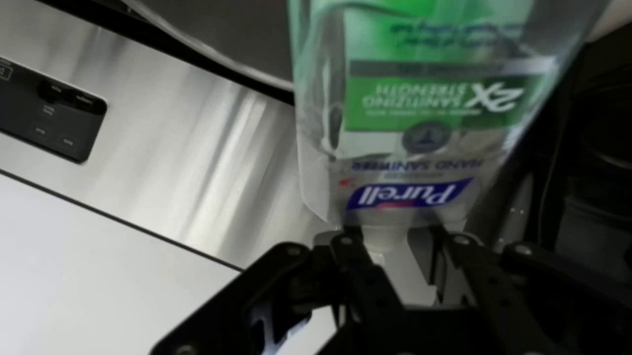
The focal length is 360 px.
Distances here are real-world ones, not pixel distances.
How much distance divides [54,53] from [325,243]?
0.349 metres

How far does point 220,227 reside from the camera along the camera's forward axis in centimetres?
33.9

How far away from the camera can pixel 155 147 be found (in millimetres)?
339

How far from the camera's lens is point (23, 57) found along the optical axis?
0.339 m

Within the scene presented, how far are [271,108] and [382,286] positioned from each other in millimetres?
262

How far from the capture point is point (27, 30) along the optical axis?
0.337 metres

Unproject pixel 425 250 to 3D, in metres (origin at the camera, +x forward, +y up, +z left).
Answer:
(0.146, -0.029, -0.043)

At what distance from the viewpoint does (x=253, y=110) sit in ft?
1.095

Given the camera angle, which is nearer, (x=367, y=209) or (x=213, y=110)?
(x=367, y=209)

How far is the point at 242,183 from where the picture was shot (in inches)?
13.28

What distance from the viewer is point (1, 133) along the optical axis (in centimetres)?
34.2

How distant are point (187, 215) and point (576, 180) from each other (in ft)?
1.068

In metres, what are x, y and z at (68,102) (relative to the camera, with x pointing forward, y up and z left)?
(0.340, 0.072, 0.234)

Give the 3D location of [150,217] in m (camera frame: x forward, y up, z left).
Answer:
(0.342, -0.036, 0.158)

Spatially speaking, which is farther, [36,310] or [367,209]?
[36,310]

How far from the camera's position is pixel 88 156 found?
0.344 metres

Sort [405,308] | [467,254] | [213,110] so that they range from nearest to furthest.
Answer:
[405,308]
[467,254]
[213,110]

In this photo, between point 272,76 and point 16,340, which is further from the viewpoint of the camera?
point 16,340

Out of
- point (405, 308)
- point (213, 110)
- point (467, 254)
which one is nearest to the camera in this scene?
point (405, 308)

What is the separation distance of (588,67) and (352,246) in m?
0.255

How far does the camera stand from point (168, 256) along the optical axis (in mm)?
348

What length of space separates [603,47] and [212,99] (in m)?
0.312

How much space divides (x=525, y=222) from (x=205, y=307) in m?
0.257
